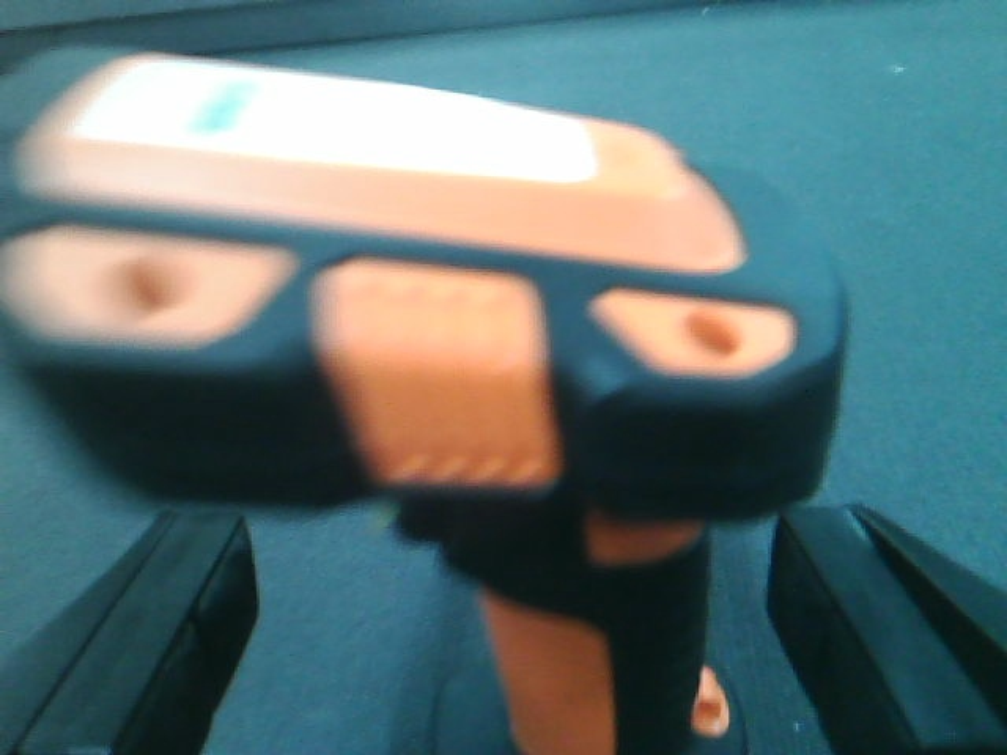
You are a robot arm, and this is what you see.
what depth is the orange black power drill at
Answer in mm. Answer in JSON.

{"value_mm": 87}

